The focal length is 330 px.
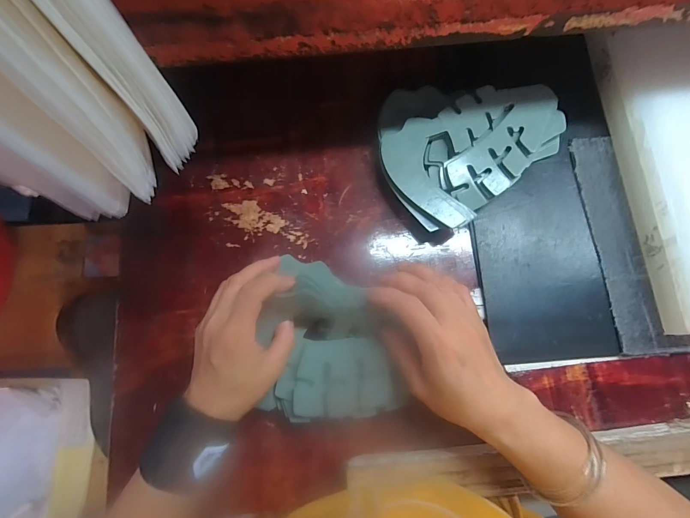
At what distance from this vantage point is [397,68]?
744 mm

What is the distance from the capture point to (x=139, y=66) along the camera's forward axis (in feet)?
0.599

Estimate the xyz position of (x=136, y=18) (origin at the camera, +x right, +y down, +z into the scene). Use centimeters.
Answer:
(-16.0, -18.5, 25.5)

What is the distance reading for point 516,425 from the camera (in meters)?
0.232

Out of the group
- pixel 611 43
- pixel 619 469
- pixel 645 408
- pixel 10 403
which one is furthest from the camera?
pixel 10 403

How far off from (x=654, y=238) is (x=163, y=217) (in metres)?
0.516

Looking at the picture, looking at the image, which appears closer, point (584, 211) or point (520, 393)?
point (520, 393)

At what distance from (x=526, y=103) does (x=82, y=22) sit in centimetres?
37.6

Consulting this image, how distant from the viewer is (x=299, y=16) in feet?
0.872

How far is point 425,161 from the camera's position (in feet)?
1.163

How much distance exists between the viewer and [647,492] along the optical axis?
0.762 feet

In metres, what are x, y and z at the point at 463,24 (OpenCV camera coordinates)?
(0.099, -0.196, 0.277)

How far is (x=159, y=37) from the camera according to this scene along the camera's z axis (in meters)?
0.266

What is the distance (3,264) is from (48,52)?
0.575 m

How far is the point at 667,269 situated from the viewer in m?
0.326

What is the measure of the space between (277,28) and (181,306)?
10.83 inches

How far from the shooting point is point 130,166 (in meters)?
0.205

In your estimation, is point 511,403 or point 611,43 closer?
point 511,403

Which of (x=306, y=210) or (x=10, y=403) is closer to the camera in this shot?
(x=306, y=210)

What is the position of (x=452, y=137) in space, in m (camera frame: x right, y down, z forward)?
(0.112, -0.127, 0.345)

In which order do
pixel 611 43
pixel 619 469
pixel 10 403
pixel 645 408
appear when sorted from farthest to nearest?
pixel 10 403
pixel 611 43
pixel 645 408
pixel 619 469

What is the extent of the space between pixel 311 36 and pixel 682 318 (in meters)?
0.425

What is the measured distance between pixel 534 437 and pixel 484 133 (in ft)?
0.920
